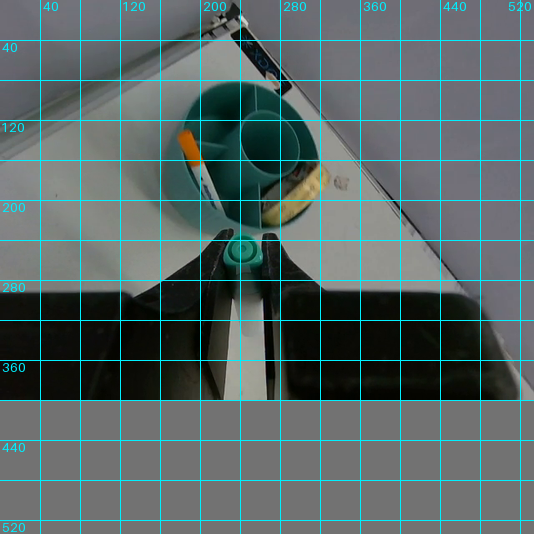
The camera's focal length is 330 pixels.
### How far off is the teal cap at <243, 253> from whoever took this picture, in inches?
Around 4.4 inches

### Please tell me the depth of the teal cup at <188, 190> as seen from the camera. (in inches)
Around 11.3 inches

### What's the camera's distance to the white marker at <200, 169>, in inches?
Around 11.0 inches

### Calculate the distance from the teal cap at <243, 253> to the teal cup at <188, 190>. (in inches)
Around 7.3 inches

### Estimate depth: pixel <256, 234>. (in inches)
Around 11.5 inches

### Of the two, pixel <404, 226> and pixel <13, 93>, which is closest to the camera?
Pixel <13, 93>

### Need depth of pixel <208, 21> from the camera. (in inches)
Around 19.1 inches

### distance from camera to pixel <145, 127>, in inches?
Around 14.2 inches

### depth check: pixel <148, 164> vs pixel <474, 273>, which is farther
Pixel <474, 273>

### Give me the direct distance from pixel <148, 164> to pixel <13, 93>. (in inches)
Around 5.2 inches

